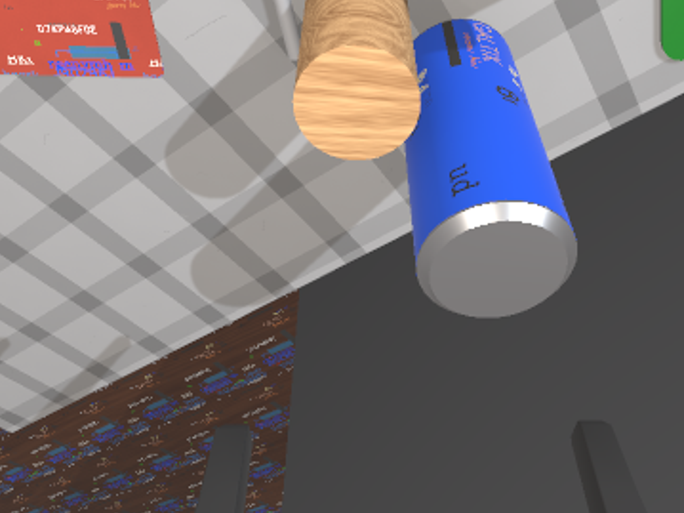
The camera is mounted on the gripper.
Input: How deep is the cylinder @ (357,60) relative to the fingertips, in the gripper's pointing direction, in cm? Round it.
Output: 13
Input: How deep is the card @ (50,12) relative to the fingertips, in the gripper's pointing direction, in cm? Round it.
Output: 21
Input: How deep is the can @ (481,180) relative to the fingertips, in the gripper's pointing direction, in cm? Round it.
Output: 9
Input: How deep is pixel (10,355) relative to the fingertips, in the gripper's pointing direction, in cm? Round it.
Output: 22
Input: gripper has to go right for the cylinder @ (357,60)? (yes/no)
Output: No
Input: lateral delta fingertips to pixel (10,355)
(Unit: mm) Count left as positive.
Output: +263
